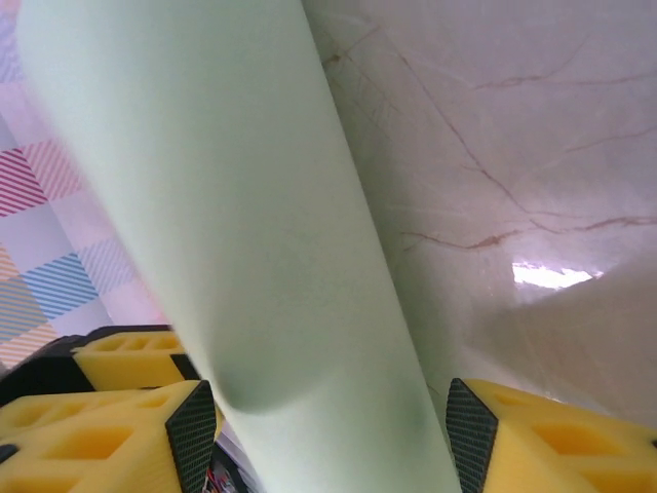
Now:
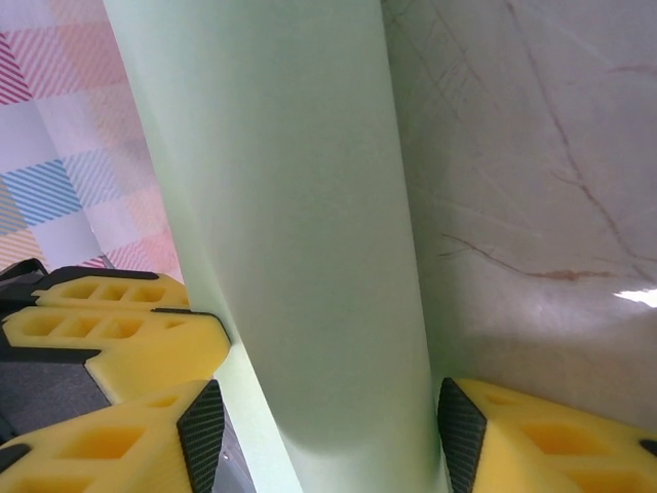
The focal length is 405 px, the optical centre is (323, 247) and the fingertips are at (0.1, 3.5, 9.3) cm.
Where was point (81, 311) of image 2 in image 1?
[115, 360]
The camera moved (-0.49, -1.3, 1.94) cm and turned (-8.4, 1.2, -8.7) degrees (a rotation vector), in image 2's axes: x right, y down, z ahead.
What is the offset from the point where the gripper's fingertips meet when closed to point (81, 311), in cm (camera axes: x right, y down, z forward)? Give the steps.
Match in image 1: (115, 360)
Lens distortion: small
Corrected for the turn = (115, 360) rotated by (8.4, -1.2, 8.7) degrees = (99, 267)
Shift in y = 267 - 311 = -44 px
Pixels from centre = 267 - 247 = 20 px
Depth = (focal length · move down - pixels from centre · move ahead) / shift = (405 · (-1.3) - 20 · 1.94) / (-44) = (-526.5 - 38.8) / (-44) = -565.3 / (-44) = 12.8 cm
Right of the camera = (x - centre x) · depth / focal length = (81 - 323) · 12.8 / 405 = -7.6 cm
Down from the camera = (y - centre y) · depth / focal length = (311 - 247) · 12.8 / 405 = 2.0 cm
Offset = (right, down, depth) - fingertips = (-7.6, 2.0, 12.8) - (0.1, 3.5, 9.3) = (-7.7, -1.5, 3.5) cm
Between the fingers? no
